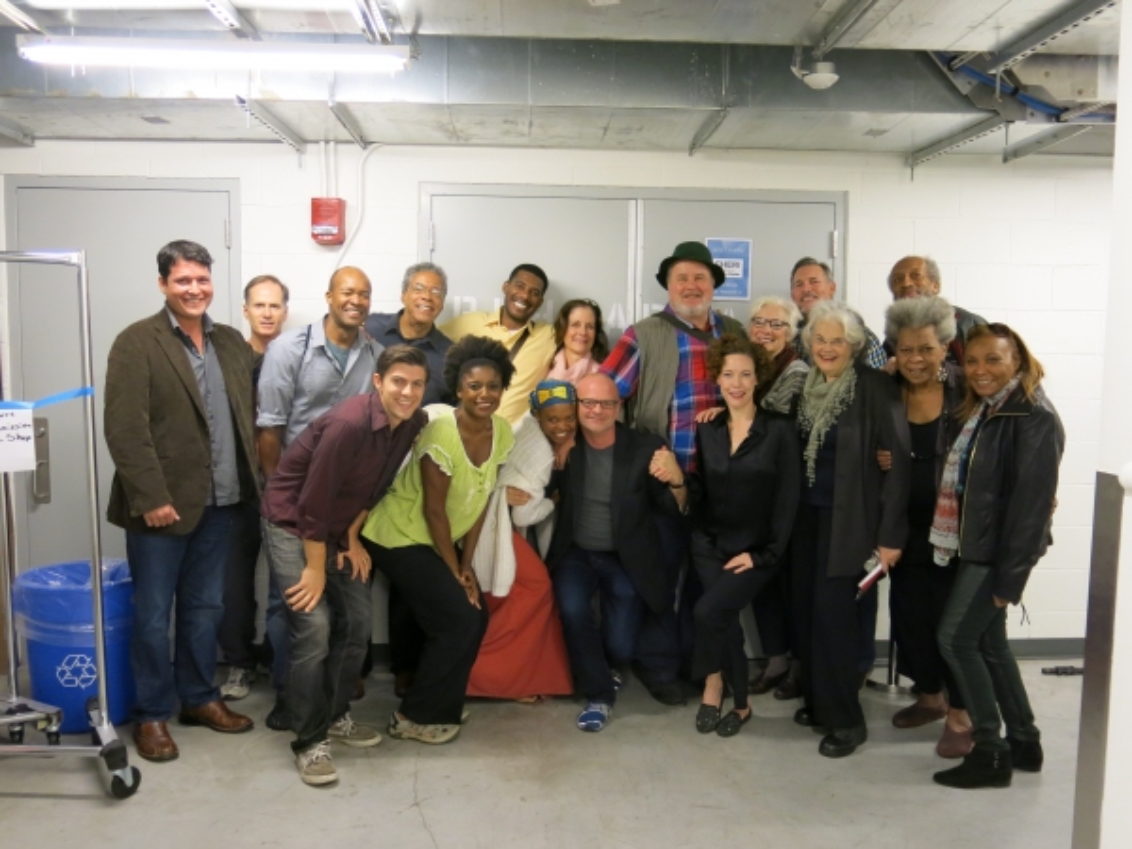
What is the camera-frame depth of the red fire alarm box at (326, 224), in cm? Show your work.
Edge pixels: (328, 197), (328, 245)
Actual size across the line of sight ≈ 22.8 cm
Size in pixels = 245 − 197 = 48 px
Focal length ≈ 920 px
Depth = focal length × actual size ÷ size in pixels = 920 × 22.8 ÷ 48 = 437.0 cm
